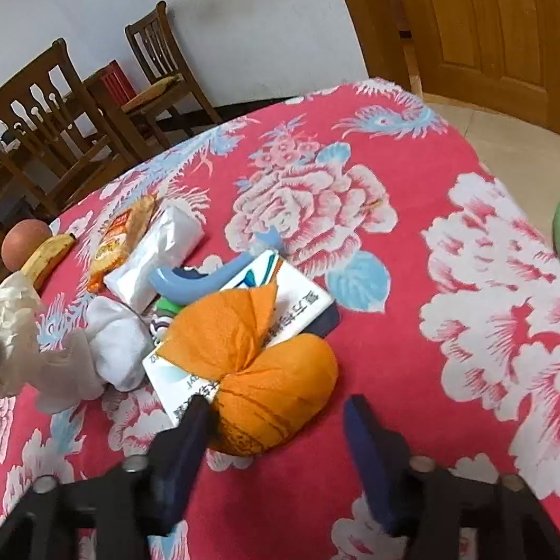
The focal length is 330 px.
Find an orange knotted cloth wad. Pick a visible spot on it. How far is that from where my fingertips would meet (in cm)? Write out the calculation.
Where the fingertips would meet: pixel (277, 410), depth ≈ 12.9 cm
Orange knotted cloth wad: pixel (275, 388), depth ≈ 11.3 cm
Forward = object depth − fingertip depth = 11.3 − 12.9 = -1.6 cm
Right of the fingertips ≈ -0.1 cm
Down from the fingertips ≈ -1.3 cm
Distance = √(forward² + right² + down²) = √((-1.6)² + (-0.1)² + (-1.3)²) = 2.1 cm
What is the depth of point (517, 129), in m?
0.896
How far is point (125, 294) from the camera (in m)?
0.192
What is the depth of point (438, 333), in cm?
13.0
